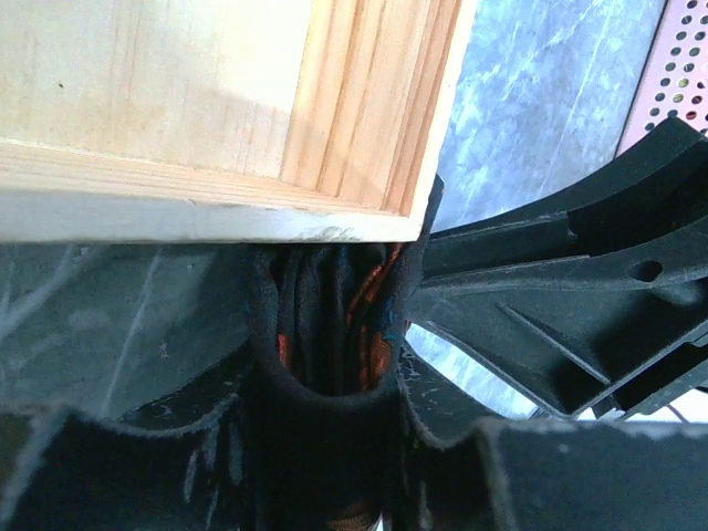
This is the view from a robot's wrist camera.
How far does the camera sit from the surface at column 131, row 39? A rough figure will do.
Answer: Approximately 10 centimetres.
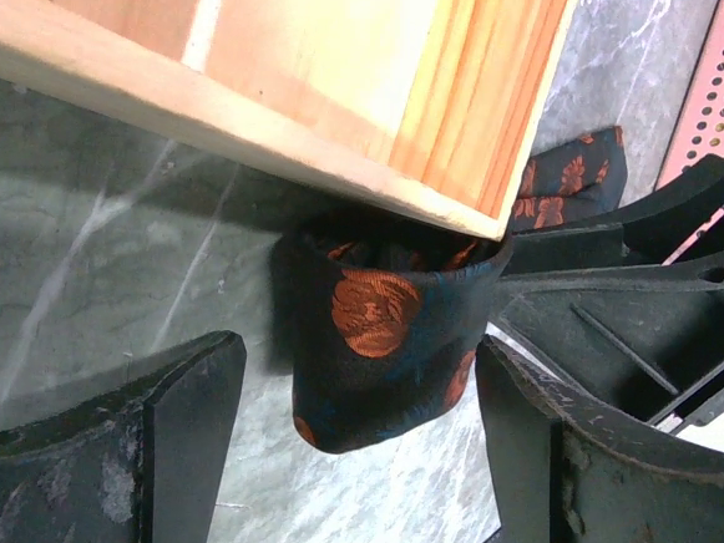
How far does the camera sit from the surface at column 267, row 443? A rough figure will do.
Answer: Approximately 18 centimetres.
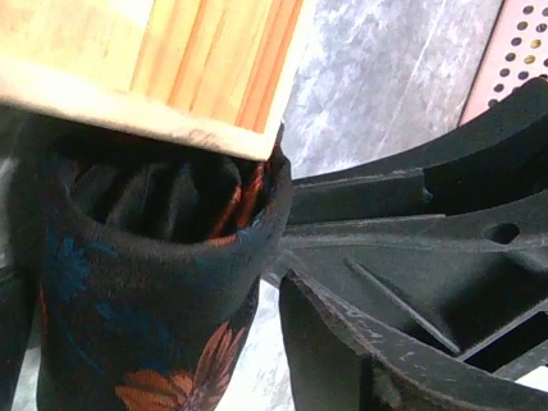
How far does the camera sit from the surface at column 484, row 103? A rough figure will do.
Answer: Approximately 56 centimetres.
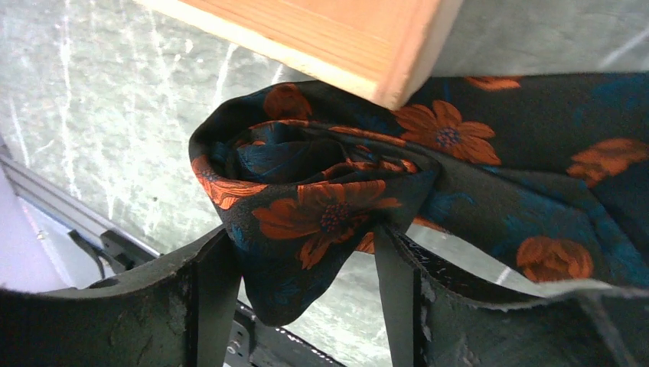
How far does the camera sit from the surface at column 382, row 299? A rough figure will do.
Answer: Approximately 13 centimetres.
